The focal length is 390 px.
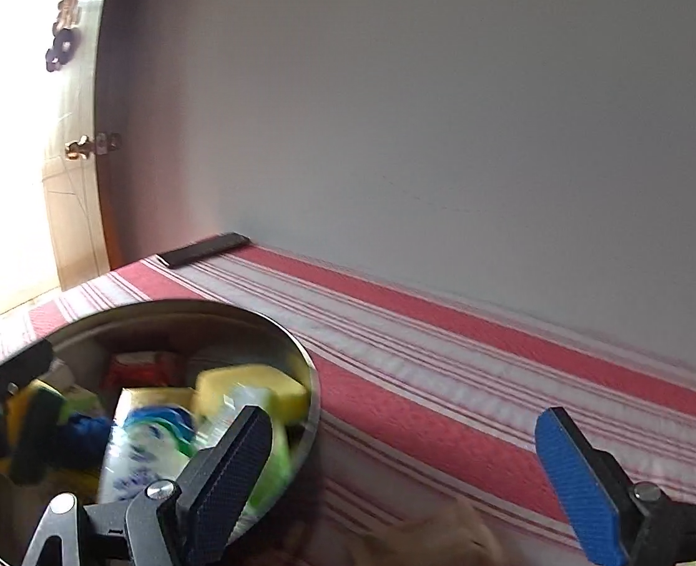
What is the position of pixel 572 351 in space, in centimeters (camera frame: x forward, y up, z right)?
(34.6, -7.0, 23.1)

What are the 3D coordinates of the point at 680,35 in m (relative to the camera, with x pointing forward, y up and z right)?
(0.208, 0.258, 0.309)

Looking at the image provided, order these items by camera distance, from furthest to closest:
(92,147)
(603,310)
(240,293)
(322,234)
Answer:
(92,147)
(322,234)
(240,293)
(603,310)

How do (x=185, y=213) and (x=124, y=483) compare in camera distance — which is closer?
(x=124, y=483)

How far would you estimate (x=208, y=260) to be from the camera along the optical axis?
582mm

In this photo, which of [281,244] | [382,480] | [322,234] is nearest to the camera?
[382,480]

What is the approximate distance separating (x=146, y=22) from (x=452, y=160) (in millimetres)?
877

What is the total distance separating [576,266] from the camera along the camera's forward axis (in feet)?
1.199

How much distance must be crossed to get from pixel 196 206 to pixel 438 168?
0.532m

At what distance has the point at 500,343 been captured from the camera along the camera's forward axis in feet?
1.199

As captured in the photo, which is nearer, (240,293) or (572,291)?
(572,291)

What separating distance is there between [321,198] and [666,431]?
1.679 feet

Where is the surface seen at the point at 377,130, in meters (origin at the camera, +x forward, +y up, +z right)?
(0.460, 0.193, 0.033)

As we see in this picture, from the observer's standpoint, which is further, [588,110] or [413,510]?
[588,110]

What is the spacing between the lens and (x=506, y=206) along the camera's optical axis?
0.395 meters

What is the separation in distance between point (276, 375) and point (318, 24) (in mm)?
475

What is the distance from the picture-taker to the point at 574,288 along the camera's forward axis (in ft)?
1.226

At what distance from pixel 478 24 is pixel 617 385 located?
0.406 meters

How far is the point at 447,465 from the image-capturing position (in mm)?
229

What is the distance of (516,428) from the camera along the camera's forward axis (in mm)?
255

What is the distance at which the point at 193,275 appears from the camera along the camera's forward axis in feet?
1.729

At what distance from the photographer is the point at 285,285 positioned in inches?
19.53

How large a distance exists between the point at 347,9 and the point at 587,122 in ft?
1.110
